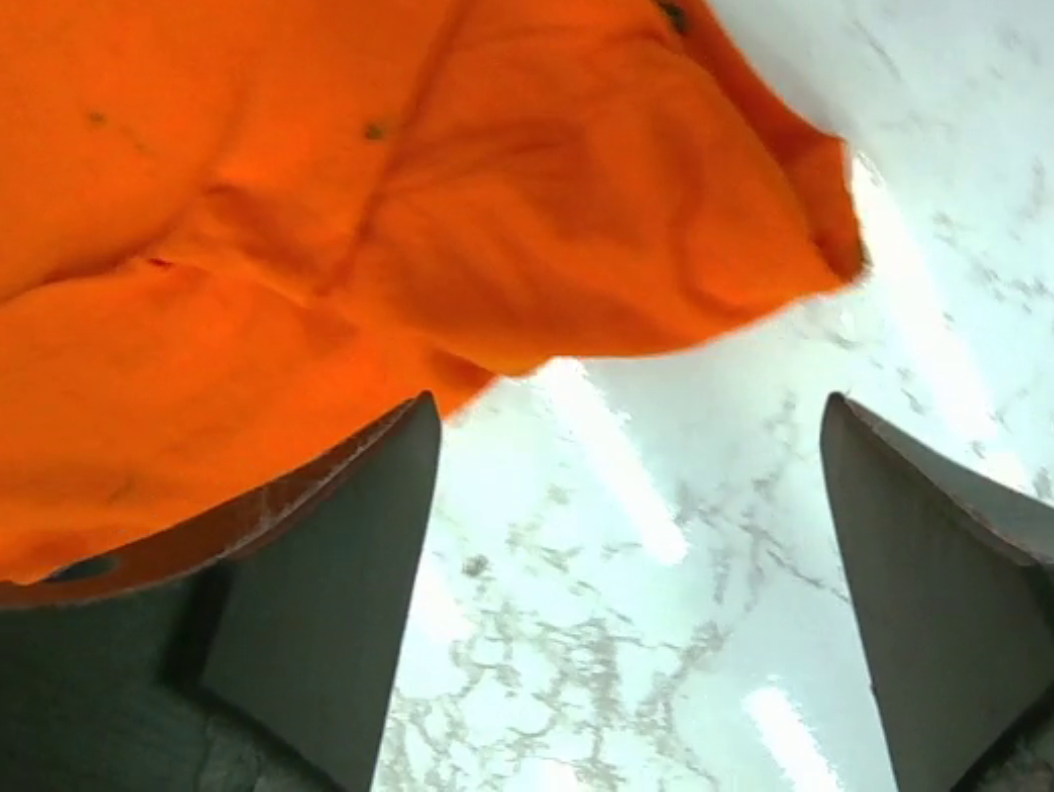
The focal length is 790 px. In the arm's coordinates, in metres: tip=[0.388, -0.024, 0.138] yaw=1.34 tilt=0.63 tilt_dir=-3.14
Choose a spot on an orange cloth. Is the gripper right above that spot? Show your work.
Orange cloth: at (366, 134)
Going straight down, the gripper lands at: (684, 295)
Error right in the image ≈ -0.107 m
Error up in the image ≈ 0.048 m
Image right, in the arm's axes = (cos(yaw), sin(yaw)) = (cos(1.34), sin(1.34)) = (0.229, 0.973)
Image up, in the arm's axes = (-sin(yaw), cos(yaw)) = (-0.973, 0.229)
Move = error right × image right + error up × image up = -0.107 × (0.229, 0.973) + 0.048 × (-0.973, 0.229) = (-0.071, -0.093) m
Goal = tip + move = (0.388, -0.024) + (-0.071, -0.093) = (0.317, -0.117) m
Length of the move = √((-0.071)² + (-0.093)²) = 0.117 m
Lined up (within 0.02 m)? 0.117 ≥ 0.02, so no
